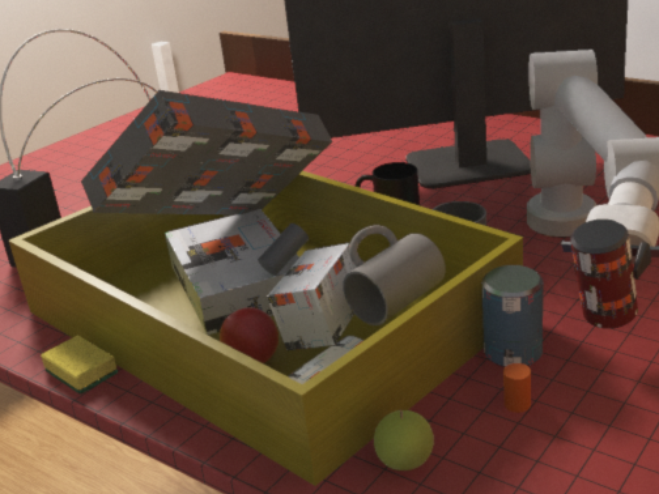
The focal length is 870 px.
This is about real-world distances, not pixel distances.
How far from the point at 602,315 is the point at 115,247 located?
29.87 inches

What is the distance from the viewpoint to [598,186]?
1.50 meters

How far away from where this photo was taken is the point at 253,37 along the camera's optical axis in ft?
7.35

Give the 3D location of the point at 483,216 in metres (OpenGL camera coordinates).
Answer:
(0.226, 0.045, -1.271)

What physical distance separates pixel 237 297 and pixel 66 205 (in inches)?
23.78

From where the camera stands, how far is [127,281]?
1.37 meters

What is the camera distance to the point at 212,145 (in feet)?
3.86

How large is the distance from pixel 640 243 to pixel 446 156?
2.239ft

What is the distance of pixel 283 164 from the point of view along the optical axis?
1312 millimetres

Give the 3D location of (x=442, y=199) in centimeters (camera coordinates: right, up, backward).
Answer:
(19.9, 8.4, -152.1)

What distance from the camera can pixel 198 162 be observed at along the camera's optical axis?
1198mm

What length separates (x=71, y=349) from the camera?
1.18m

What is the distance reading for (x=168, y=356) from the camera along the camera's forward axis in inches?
41.76

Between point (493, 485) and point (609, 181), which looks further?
point (609, 181)

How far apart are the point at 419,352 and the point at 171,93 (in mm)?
452

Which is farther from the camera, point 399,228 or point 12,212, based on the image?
point 12,212
